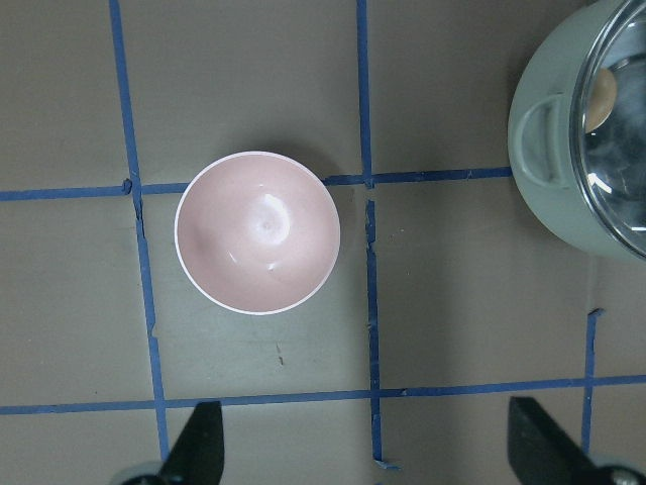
Could you tell me the side and height adjustment to line the gripper up with the pink bowl at (258, 229)?
Answer:
8.2 cm to the left; 3.8 cm up
In tool terms, how much left/right and up/down until the tool tip points at the lid at (611, 152)?
Answer:
25.6 cm to the right; 11.4 cm up
How far do I need to slide sideways to line up with the tan egg at (604, 90)?
Answer:
22.4 cm to the right
How far forward must the end effector still travel before its fingertips draw even with the lid at (611, 152)?
Answer:
29.0 cm
What forward distance along the gripper's axis separates the fingertips from the tan egg at (604, 90)?
Answer:
25.1 cm
